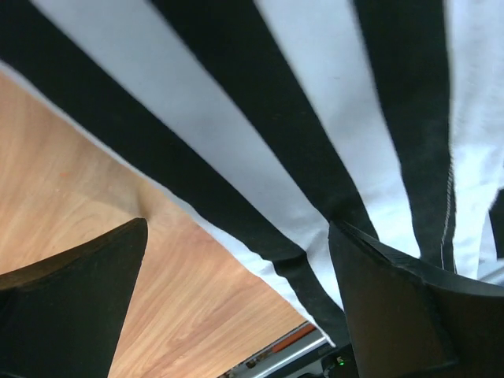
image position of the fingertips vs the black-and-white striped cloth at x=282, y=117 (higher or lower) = lower
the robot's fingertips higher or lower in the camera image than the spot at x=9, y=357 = higher
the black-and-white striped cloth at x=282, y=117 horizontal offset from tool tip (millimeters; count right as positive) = 17
